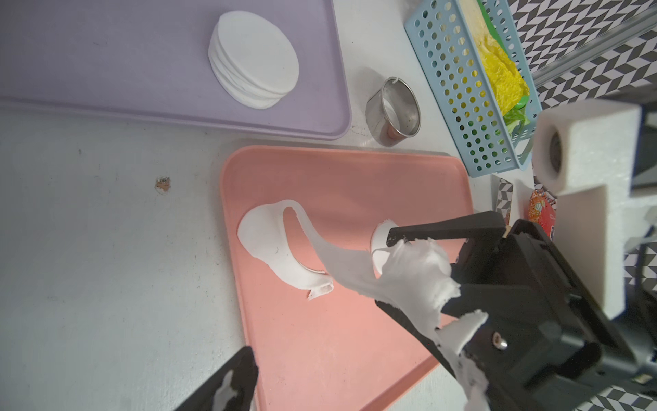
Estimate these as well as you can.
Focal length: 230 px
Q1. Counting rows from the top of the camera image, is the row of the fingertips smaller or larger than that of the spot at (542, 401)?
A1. smaller

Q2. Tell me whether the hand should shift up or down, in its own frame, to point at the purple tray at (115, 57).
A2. up

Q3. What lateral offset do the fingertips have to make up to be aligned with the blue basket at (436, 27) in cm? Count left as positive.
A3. -15

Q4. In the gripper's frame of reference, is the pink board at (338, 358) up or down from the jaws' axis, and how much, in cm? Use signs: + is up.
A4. -15

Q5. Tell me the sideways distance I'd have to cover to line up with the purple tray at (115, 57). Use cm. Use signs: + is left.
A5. +17

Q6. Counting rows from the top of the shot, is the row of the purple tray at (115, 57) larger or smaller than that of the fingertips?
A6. smaller

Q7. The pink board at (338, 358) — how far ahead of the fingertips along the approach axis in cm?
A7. 9

